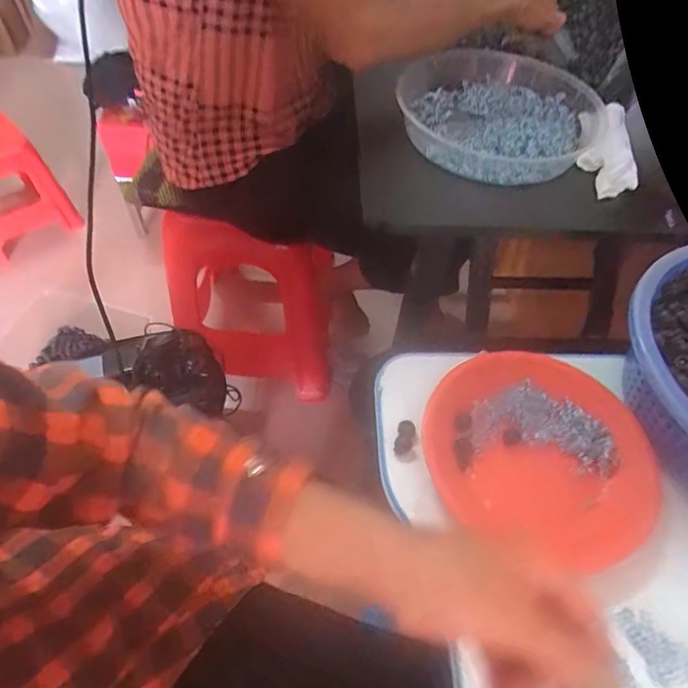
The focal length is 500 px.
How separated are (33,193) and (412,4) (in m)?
1.304

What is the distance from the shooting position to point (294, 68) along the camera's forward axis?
738 mm

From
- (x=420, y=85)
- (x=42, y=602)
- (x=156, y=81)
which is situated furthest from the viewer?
(x=156, y=81)

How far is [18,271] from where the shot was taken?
1.391 meters

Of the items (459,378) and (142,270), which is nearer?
(459,378)

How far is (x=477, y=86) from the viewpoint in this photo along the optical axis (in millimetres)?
630

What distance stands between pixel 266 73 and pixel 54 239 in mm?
976

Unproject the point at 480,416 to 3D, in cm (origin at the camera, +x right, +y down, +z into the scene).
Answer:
(12.7, 6.8, 46.3)

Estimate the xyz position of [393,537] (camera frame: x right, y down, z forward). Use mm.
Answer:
(27, 107, 275)

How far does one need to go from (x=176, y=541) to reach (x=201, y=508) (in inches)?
7.09

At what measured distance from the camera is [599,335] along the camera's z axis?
2.185ft

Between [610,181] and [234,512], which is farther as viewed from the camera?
[610,181]

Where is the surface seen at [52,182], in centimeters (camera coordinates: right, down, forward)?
(-82.8, -45.9, 141.5)

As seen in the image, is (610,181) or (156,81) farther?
(156,81)

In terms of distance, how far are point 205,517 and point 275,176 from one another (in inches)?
25.70

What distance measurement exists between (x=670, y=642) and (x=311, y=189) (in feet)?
2.476

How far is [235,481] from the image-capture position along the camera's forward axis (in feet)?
1.016

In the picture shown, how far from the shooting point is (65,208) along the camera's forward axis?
1.495 metres

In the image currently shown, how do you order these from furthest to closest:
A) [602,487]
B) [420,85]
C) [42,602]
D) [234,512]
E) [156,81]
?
[156,81]
[420,85]
[602,487]
[42,602]
[234,512]

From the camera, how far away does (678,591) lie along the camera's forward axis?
0.377m

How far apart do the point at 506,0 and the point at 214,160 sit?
44.2 cm

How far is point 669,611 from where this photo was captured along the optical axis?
0.371 metres

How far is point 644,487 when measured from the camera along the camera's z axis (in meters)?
0.431
